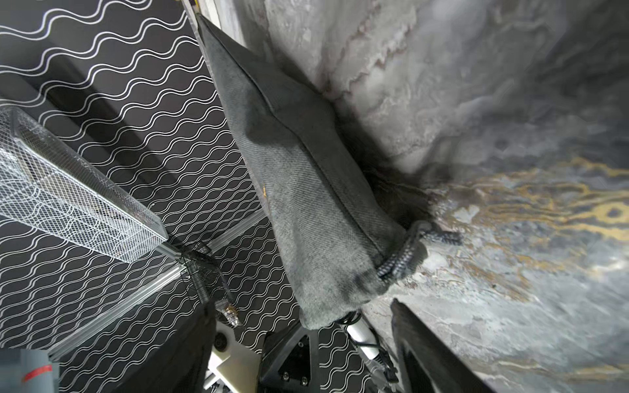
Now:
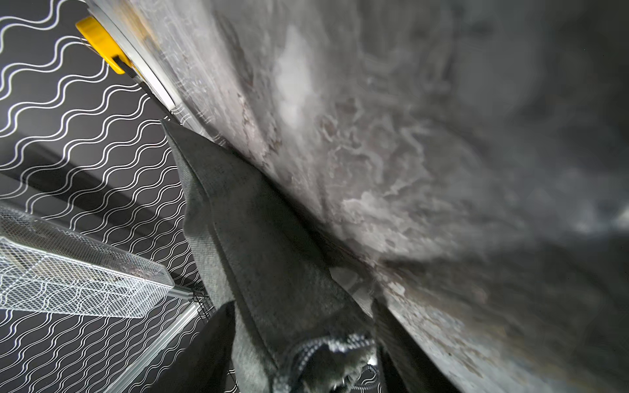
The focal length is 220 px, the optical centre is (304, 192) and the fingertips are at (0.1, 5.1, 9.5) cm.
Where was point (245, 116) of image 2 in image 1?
[364, 27]
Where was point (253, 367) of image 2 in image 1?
[351, 253]
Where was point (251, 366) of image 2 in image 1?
[349, 253]
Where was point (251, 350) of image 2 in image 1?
[352, 239]
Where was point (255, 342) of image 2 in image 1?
[357, 232]
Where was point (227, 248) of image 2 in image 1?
[317, 157]
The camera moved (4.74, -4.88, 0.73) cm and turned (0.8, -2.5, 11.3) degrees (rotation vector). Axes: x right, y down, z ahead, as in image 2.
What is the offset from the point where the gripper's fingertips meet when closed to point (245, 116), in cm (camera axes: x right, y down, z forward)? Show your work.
In image 1: (364, 27)
Lens distortion: small
With the camera's turn undone = (364, 27) rotated by (-0.8, 2.5, -11.3) degrees = (340, 21)
Disparity in x = 340 - 245 = 95 px
Pixels from centre = 340 - 304 = 36 px
Depth = (focal length * move right - pixels from centre * move ahead) / disparity = (220 * 4.74 - 36 * 0.73) / 95 = (1042.8 - 26.28) / 95 = 1016.52 / 95 = 10.7 cm
Right of the camera ~ -2.8 cm
Down from the camera ~ -3.4 cm
From the fingertips = (right, down, depth) - fingertips = (-2.8, -3.4, 10.7) - (0.1, 5.1, 9.5) = (-2.9, -8.5, 1.2) cm
Would closing now pinch that exact spot? no
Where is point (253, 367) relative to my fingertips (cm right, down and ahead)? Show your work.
In image 1: (351, 253)
Lens distortion: small
With the camera's turn undone = (351, 253) rotated by (-0.8, 2.5, -11.3) degrees = (373, 246)
Disparity in y = 246 - 367 = -121 px
Pixels from centre = 246 - 192 = 54 px
Depth = (focal length * move down - pixels from centre * move ahead) / disparity = (220 * (-4.88) - 54 * 0.73) / (-121) = (-1073.6 - 39.42) / (-121) = -1113.02 / (-121) = 9.2 cm
Right of the camera ~ -2.1 cm
Down from the camera ~ 6.8 cm
From the fingertips = (right, down, depth) - fingertips = (-2.1, 6.8, 9.2) - (0.1, 5.1, 9.5) = (-2.2, 1.7, -0.3) cm
Would closing now pinch that exact spot? maybe
